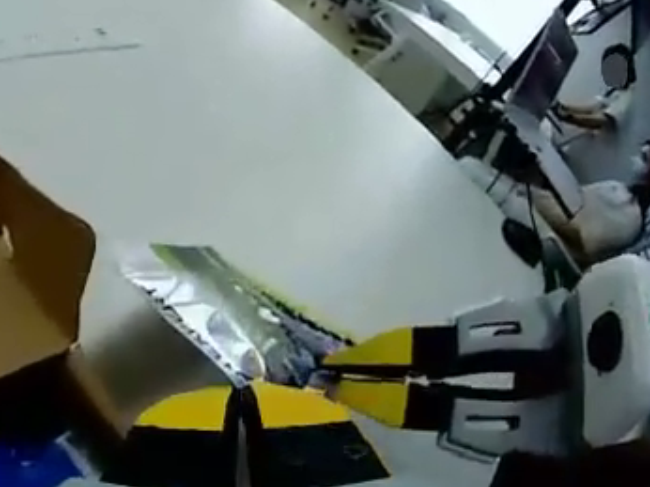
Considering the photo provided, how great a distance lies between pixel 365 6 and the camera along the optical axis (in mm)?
3879

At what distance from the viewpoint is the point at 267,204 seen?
1.088 ft

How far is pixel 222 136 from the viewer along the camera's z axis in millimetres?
351

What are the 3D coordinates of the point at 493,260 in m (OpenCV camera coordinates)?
(0.237, 0.027, 0.523)

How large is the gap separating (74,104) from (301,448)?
323mm

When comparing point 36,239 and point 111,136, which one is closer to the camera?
point 36,239

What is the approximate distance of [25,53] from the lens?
0.266 metres

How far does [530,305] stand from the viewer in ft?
0.595

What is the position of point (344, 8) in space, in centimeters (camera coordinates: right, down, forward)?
(33.8, -267.8, 404.1)

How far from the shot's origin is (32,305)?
110 millimetres

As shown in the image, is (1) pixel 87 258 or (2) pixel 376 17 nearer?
(1) pixel 87 258

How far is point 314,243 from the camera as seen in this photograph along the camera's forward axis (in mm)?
336

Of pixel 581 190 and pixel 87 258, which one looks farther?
pixel 581 190

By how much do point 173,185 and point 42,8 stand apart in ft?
1.020

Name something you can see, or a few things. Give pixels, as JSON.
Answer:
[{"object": "silver pouch", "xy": [203, 307]}]

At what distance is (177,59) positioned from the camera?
1.291 feet

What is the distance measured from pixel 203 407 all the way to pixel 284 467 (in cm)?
3.2

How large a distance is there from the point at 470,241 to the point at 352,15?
4.333m
